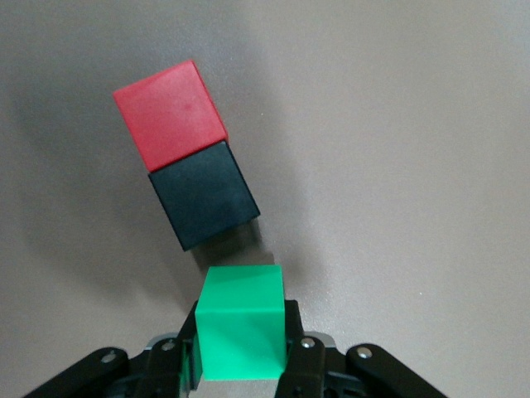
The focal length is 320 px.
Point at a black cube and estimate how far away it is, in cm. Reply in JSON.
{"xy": [204, 195], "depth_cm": 12.7}
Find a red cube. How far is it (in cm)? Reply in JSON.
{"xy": [170, 112], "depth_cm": 12.4}
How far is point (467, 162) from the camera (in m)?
0.177
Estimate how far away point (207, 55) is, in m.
0.163
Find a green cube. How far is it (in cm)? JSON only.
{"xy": [241, 331], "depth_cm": 12.5}
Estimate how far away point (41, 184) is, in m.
0.155
